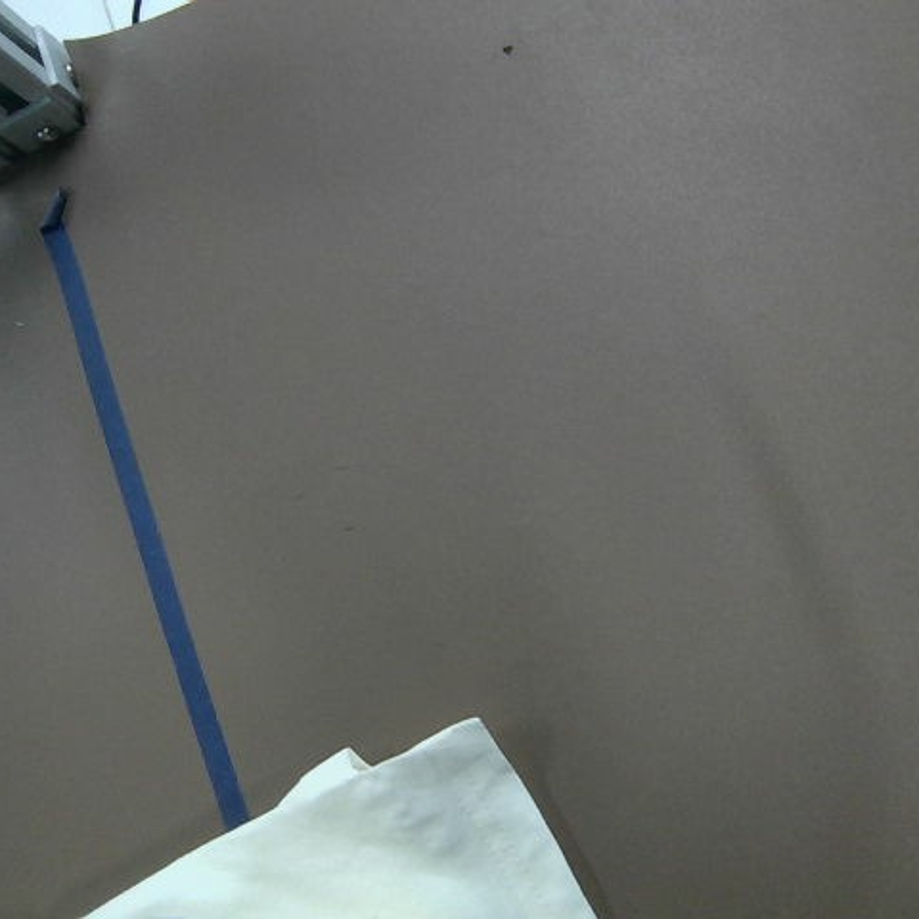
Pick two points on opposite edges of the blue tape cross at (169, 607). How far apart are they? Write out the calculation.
Real size ≈ 24.6 cm
Edge pixels: (51, 206), (234, 825)
Size in the image = √((234 − 51)² + (825 − 206)²) = 645 px
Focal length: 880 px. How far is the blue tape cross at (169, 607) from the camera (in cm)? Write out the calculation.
Depth = focal length × real size / size in the image = 880 × 24.6 / 645 = 33.6 cm
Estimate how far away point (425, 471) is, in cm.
30.6
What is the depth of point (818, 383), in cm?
27.5
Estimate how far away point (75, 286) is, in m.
0.349
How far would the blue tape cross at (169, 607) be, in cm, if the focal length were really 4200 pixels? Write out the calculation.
Depth = focal length × real size / size in the image = 4200 × 24.6 / 645 = 160.2 cm
